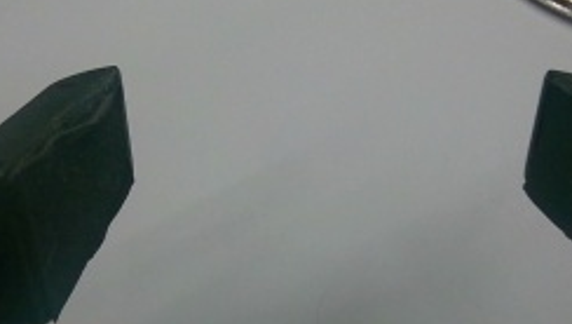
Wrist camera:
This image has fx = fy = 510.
1. If I'm looking through this camera, how far away is the point at (545, 149)? Roughly is fine.
approximately 9 centimetres
2. How far does the point at (448, 120) lie from the point of view of this shot? Roughly is fine.
approximately 20 centimetres
3. How far is the point at (169, 109) located from the point at (249, 189)? Roughly is fine.
approximately 6 centimetres
